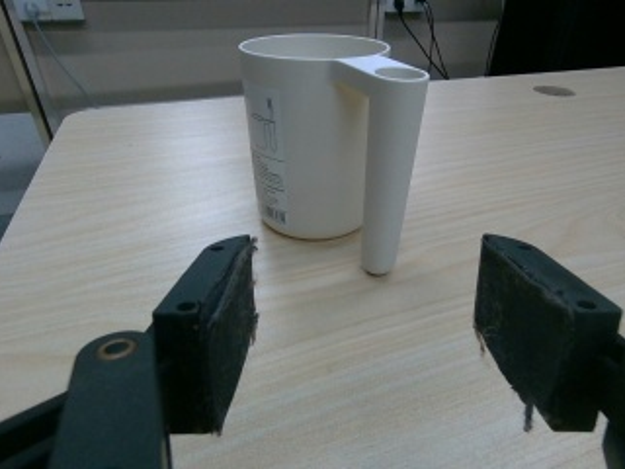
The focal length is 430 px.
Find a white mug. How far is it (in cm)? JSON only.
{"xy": [334, 98], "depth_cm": 19.2}
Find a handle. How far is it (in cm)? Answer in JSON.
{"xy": [383, 79], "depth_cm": 15.8}
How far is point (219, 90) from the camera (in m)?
1.552
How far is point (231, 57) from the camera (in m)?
1.499
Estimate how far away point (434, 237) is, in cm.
24.7
